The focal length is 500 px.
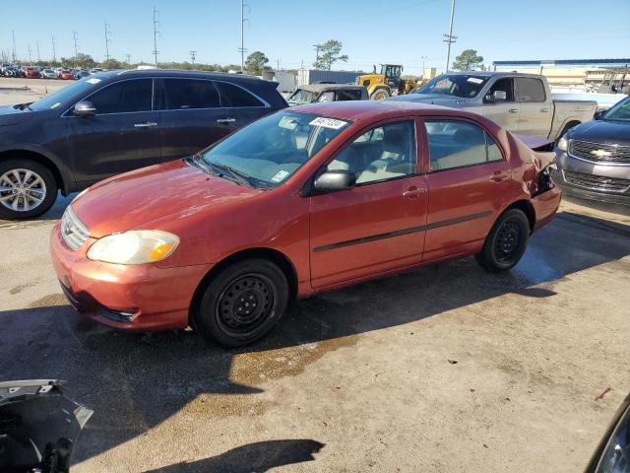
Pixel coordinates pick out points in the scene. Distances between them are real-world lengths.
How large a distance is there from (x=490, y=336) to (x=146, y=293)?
2514 mm

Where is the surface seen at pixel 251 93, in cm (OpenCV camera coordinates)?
(-90, -204, 716)

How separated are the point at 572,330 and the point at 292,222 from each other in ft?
7.93

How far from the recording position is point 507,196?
4.66 m

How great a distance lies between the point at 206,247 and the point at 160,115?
160 inches

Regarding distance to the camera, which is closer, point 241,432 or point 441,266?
point 241,432

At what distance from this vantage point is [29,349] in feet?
10.9

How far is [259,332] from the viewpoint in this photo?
348cm

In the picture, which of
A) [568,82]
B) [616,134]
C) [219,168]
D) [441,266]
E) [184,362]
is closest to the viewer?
[184,362]

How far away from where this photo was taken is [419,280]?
4824mm

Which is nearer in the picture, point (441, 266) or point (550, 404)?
point (550, 404)

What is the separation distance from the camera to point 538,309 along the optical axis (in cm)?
432

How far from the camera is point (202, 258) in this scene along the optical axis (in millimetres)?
3074

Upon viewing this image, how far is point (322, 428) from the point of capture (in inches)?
108

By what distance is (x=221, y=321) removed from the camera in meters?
3.31

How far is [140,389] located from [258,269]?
3.32ft

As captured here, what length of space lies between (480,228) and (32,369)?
12.1ft

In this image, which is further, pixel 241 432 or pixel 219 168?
pixel 219 168

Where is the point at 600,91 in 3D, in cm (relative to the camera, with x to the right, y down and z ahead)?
(1826, -927, 3216)

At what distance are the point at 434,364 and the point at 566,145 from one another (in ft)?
19.3

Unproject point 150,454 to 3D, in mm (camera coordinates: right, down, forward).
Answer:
(-816, 1079, 2492)

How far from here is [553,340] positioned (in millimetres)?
3811

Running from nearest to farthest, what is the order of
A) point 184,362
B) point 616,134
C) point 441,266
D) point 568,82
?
point 184,362, point 441,266, point 616,134, point 568,82
